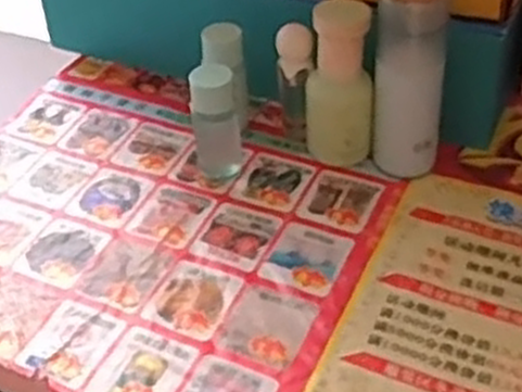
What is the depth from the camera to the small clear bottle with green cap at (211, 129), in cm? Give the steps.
Edges: (204, 63), (221, 180)
Physical size across the line of sight ≈ 7.5 cm
Size in the image = √((221 - 204)² + (180 - 63)²) = 118 px
Focal length ≈ 860 px
Distance from the camera = focal length × physical size / size in the image = 860 × 7.5 / 118 = 54.7 cm
